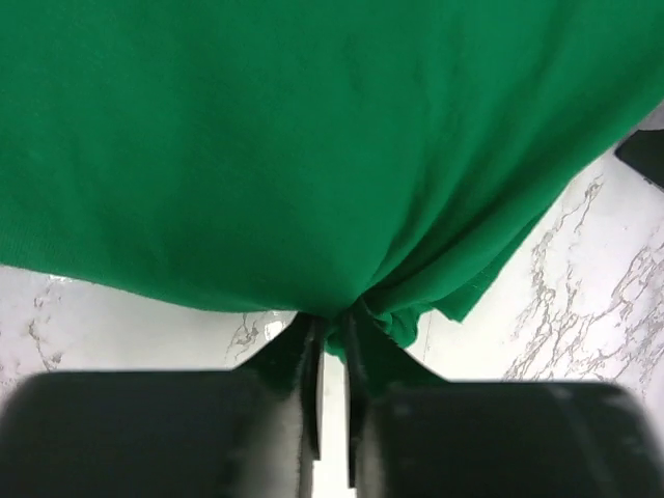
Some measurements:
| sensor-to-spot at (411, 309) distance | 16.1 cm. |
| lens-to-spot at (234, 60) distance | 10.9 cm. |
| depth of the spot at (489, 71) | 13.5 cm. |
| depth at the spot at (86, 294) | 12.6 cm. |
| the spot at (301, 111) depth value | 12.0 cm. |
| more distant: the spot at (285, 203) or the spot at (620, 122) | The spot at (620, 122). |
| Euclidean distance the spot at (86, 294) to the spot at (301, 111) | 8.7 cm. |
